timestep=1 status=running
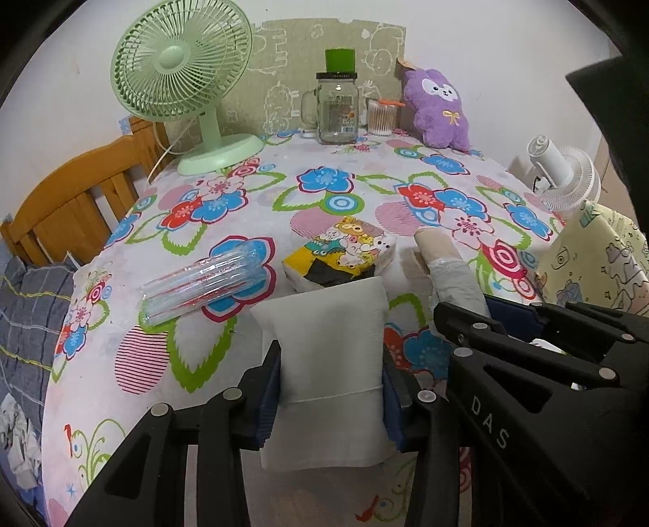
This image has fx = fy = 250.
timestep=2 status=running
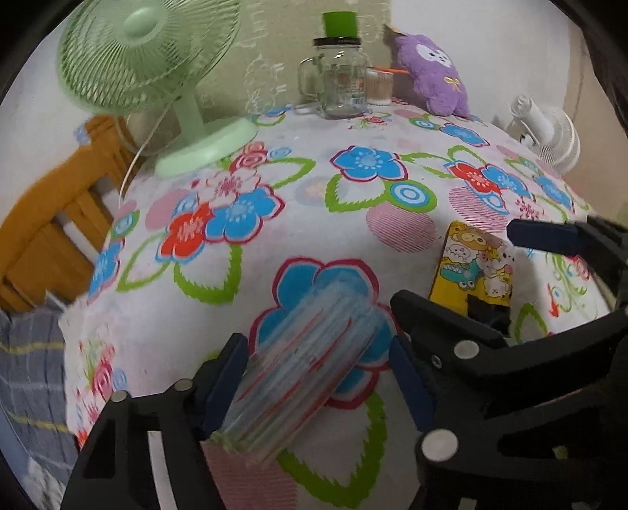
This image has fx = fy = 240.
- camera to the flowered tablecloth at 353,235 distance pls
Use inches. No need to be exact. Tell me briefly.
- The depth is 7 inches.
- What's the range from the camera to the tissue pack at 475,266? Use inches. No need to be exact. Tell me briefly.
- 5 inches.
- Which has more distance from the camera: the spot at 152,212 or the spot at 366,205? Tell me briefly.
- Looks like the spot at 152,212.
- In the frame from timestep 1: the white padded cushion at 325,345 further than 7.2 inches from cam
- No.
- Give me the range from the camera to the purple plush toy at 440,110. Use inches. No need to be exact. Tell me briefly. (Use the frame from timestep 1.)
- 15 inches.
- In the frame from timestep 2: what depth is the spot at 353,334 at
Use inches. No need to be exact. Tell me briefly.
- Its depth is about 5 inches.
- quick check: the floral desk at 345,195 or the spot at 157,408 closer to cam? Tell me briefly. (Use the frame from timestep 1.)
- The spot at 157,408 is closer to the camera.
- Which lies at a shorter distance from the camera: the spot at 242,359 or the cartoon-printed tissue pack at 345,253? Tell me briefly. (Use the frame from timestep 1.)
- The spot at 242,359 is in front.
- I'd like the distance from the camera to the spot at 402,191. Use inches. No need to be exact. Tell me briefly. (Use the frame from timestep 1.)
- The spot at 402,191 sits about 11 inches away.
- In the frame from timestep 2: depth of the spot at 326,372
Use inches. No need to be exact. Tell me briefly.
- Depth: 4 inches.
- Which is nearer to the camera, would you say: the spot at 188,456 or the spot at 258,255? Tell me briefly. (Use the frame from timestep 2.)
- That's the spot at 188,456.
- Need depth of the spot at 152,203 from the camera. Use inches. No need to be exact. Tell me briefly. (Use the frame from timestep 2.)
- I'd say 9 inches.
